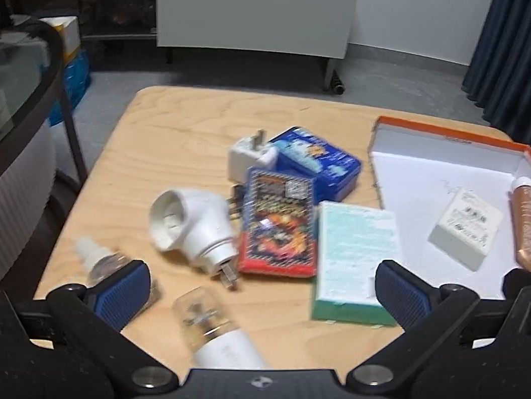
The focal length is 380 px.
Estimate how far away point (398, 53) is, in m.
1.63
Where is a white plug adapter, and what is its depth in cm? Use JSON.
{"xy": [193, 225], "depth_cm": 26.8}
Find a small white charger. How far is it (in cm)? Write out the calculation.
Pixel: (247, 154)
Endpoints: (227, 169), (272, 145)
Size in pixels = √((272 − 227)² + (169 − 145)²) = 51 px
Physical size ≈ 4.9 cm
Depth = focal length × physical size ÷ size in pixels = 380 × 4.9 ÷ 51 = 36.5 cm
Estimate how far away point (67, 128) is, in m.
0.64
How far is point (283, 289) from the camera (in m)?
0.29
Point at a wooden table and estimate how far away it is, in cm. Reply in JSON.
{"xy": [175, 127], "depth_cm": 43.9}
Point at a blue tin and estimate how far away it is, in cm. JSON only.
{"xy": [313, 159], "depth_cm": 36.3}
